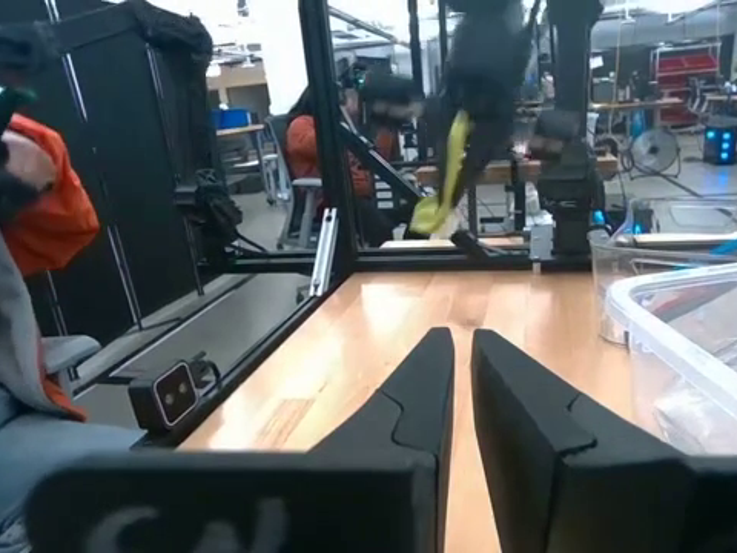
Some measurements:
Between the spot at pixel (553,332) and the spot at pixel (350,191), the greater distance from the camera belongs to the spot at pixel (350,191).
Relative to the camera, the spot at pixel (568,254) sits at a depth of 73.2 centimetres.
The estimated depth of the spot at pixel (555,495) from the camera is 6.0 centimetres.
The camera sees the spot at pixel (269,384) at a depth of 52.8 centimetres.
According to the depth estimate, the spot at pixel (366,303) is 73.3 centimetres from the camera.
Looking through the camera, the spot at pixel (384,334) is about 61.9 centimetres away.
